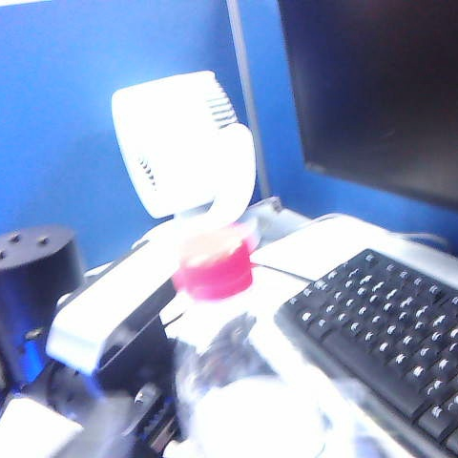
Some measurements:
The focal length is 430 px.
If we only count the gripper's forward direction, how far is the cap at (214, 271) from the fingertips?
About 6.9 centimetres along the axis.

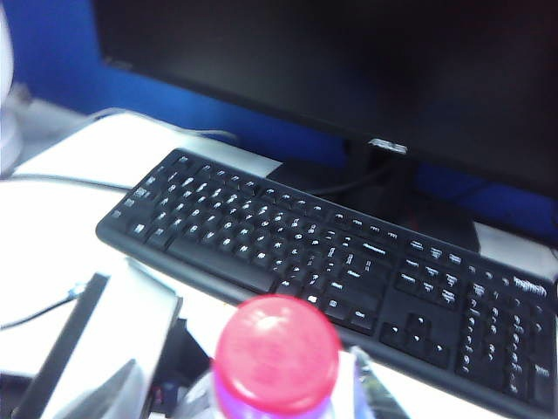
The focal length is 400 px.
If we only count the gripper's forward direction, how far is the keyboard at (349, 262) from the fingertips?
About 24.5 centimetres along the axis.

